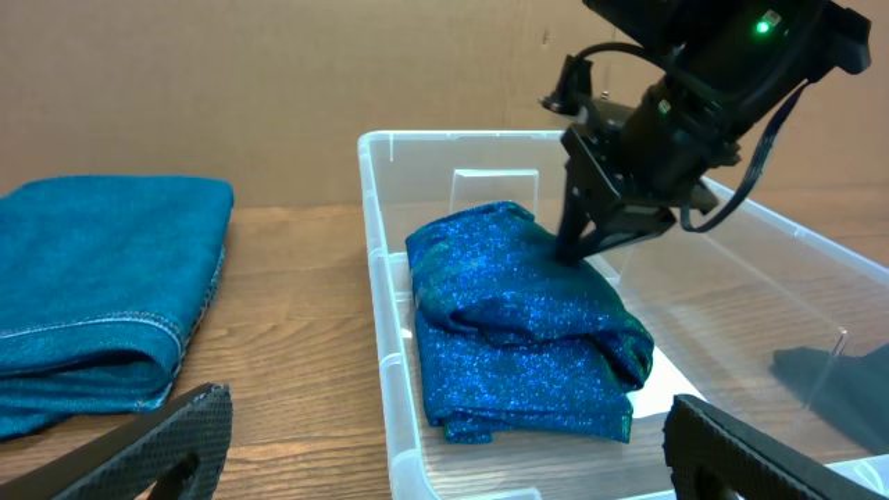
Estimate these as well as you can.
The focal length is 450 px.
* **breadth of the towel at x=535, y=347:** 15 cm
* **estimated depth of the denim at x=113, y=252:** 37 cm
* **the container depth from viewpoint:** 33 cm
